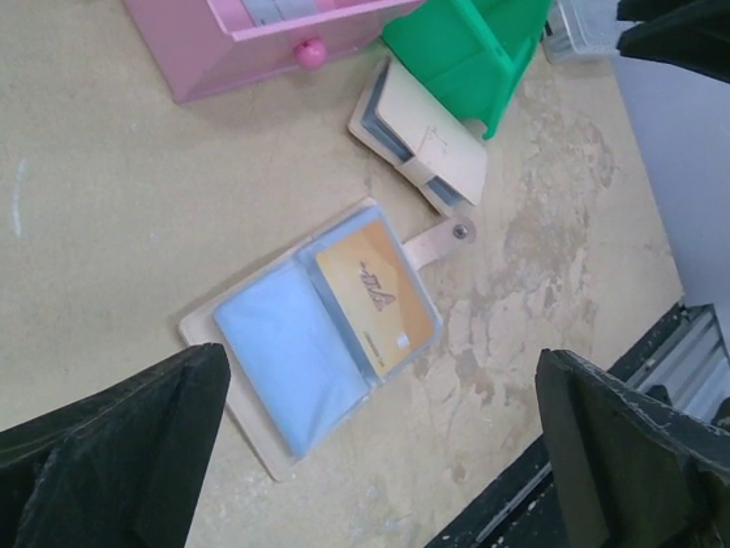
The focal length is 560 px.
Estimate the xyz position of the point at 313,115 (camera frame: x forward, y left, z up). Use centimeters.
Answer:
(36.8, 3.3, 10.3)

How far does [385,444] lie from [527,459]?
0.148 metres

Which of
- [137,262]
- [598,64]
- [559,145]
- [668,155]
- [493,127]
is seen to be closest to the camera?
[137,262]

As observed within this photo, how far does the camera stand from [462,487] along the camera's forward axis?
1.297 ft

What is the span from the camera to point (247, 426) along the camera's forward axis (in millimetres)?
307

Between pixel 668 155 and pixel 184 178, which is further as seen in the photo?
pixel 668 155

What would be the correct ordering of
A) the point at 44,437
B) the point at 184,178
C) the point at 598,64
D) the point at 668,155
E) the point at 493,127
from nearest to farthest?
the point at 44,437 → the point at 184,178 → the point at 493,127 → the point at 598,64 → the point at 668,155

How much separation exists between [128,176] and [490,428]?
0.301 m

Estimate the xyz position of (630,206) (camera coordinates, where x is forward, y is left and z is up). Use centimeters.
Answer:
(62.1, -30.4, 7.7)

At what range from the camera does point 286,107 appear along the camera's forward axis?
357 mm

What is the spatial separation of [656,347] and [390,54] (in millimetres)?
438

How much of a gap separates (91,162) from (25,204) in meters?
0.036

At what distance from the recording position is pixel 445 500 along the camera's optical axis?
38.4 cm

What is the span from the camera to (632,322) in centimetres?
58.1

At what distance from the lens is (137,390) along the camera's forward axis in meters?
0.109

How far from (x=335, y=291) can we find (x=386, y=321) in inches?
1.60

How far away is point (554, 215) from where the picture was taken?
52.2 centimetres

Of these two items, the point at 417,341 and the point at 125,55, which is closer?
the point at 125,55

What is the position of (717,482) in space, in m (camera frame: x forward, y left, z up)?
(0.063, -0.041, -0.024)

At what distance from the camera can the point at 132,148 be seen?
29.6 centimetres

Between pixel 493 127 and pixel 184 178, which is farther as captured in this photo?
pixel 493 127

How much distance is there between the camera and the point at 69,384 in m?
0.262

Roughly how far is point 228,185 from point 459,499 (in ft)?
0.857
